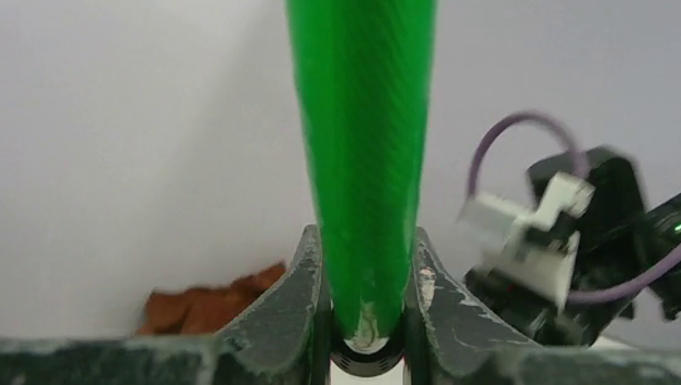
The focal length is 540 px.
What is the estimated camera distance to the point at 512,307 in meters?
0.311

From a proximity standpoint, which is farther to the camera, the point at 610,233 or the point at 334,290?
the point at 610,233

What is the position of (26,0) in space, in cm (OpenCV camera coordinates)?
(-34.3, -21.1, 60.9)

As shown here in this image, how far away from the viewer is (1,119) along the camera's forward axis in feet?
2.040

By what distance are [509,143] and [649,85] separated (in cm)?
23.9

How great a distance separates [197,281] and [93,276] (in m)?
0.158

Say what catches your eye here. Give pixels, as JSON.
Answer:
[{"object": "green cable", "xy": [361, 93]}]

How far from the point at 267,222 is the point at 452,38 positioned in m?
0.455

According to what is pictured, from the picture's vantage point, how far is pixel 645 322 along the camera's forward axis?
2.659 feet

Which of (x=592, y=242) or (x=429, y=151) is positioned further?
(x=429, y=151)

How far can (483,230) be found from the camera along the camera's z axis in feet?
0.973

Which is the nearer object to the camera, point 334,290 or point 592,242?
point 334,290

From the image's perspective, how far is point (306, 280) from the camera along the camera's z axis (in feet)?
0.342

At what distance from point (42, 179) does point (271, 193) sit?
348 mm

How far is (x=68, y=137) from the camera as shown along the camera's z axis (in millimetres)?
676

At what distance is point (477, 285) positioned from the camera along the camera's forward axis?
33.4 centimetres

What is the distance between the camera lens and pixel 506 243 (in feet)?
0.939

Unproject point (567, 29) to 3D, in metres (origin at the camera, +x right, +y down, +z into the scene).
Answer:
(0.350, -0.251, 0.800)
